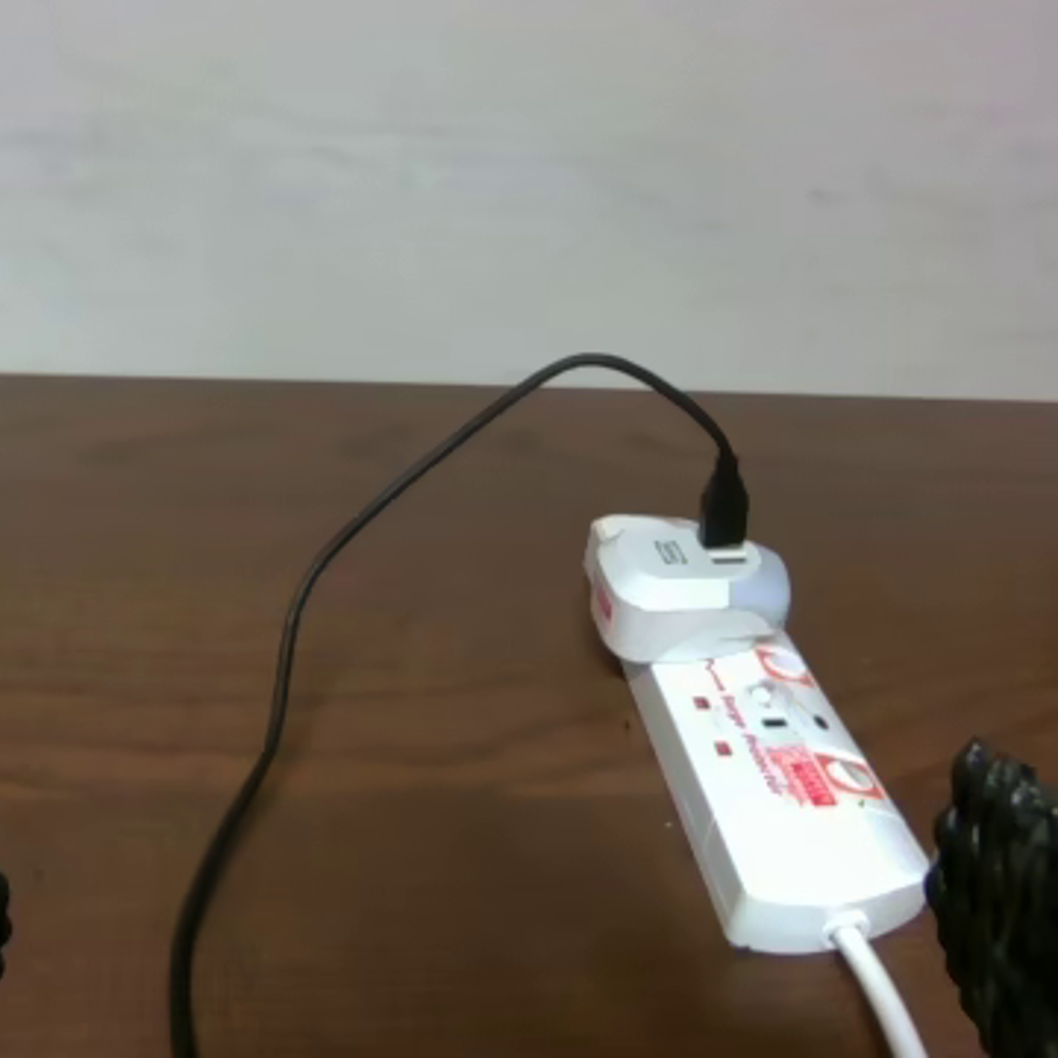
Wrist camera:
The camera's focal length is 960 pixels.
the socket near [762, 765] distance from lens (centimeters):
31
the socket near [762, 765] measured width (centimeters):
7
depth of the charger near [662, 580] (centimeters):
34
